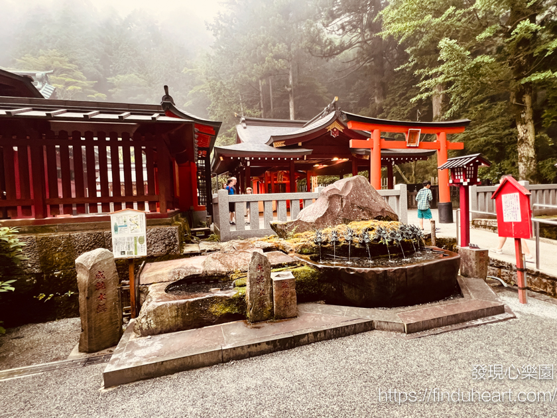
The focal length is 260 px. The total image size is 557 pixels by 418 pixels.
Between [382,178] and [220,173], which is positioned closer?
[220,173]

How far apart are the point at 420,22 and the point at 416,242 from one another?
511 inches

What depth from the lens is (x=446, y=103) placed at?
17.8 metres

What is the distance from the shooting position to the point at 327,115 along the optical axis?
12.8 meters

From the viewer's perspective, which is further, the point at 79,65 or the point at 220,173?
the point at 79,65

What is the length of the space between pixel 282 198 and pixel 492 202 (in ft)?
24.5

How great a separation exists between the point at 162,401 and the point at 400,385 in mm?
2015

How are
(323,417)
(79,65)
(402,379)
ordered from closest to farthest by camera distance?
(323,417)
(402,379)
(79,65)

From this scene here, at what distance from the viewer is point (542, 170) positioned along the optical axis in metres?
12.3

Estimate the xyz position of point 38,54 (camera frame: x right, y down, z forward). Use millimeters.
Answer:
(-31018, -19949, 33062)

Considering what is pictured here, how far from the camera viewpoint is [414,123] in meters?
10.8

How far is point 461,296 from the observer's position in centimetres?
377

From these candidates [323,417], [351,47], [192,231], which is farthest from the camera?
[351,47]

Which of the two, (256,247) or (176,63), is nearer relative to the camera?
(256,247)

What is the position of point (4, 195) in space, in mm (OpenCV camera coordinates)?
(-5135, -255, 4785)

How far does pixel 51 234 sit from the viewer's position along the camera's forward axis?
4.24m

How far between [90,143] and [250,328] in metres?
4.27

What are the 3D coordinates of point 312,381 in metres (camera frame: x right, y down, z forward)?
(0.30, 1.53, 2.26)

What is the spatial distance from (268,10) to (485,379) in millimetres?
38044

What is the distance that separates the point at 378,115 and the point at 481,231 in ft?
58.4

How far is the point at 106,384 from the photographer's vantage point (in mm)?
2273

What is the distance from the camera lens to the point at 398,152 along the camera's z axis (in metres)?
13.0

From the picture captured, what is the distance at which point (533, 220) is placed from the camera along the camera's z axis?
4211 millimetres
